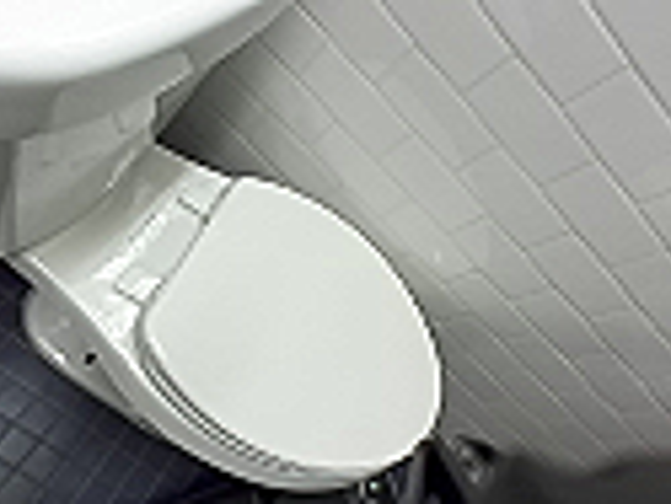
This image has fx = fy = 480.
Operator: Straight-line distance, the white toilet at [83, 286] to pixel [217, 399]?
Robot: 195 millimetres
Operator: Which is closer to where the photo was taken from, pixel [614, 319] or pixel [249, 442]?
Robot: pixel [249, 442]
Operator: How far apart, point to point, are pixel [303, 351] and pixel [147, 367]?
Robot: 188 millimetres
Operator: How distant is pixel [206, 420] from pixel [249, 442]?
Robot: 54 millimetres
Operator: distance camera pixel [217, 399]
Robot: 538 millimetres
